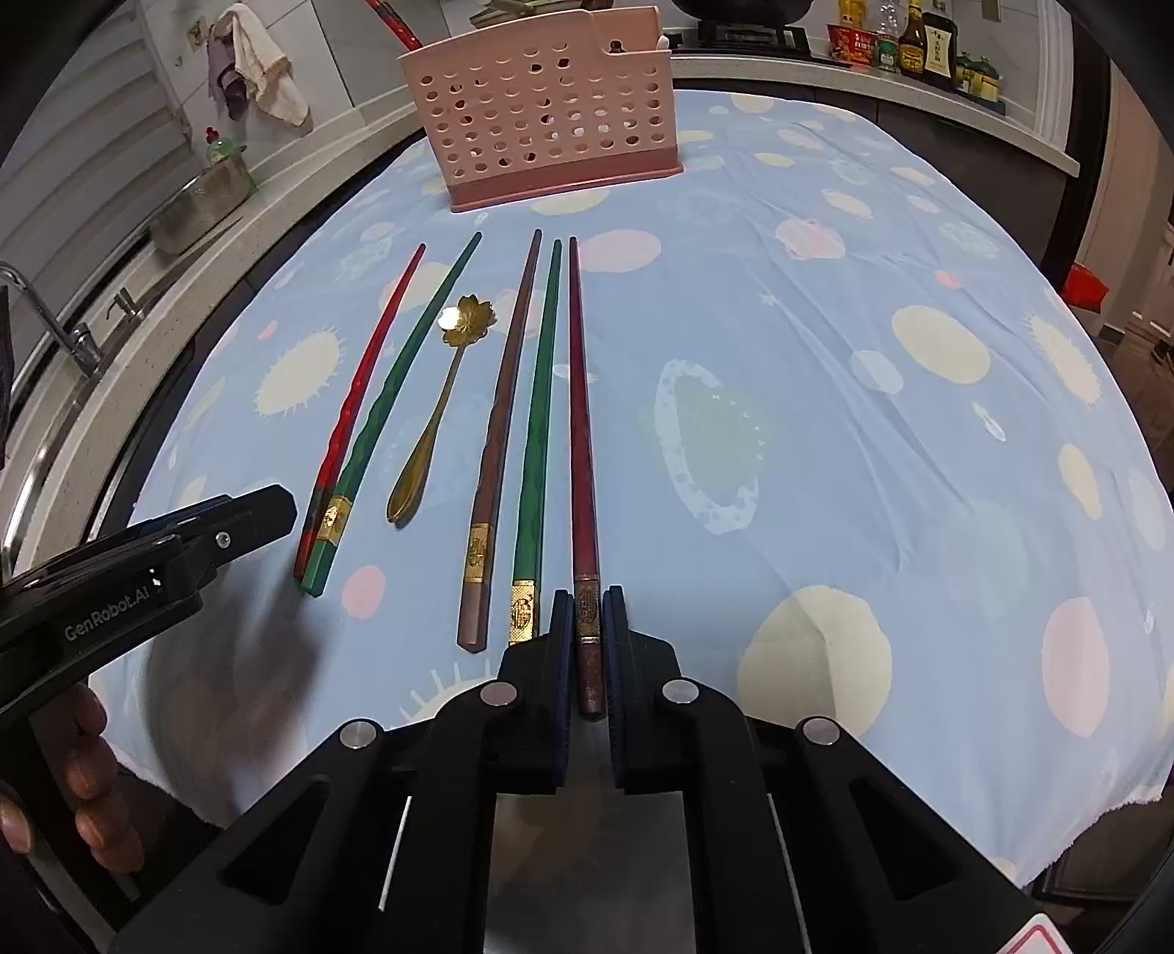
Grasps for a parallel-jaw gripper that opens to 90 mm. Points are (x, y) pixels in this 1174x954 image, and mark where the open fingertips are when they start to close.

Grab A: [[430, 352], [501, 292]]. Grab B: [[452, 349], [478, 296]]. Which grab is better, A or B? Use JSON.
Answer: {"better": "B", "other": "slips"}

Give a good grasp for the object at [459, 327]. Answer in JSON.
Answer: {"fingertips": [[452, 354], [479, 291]]}

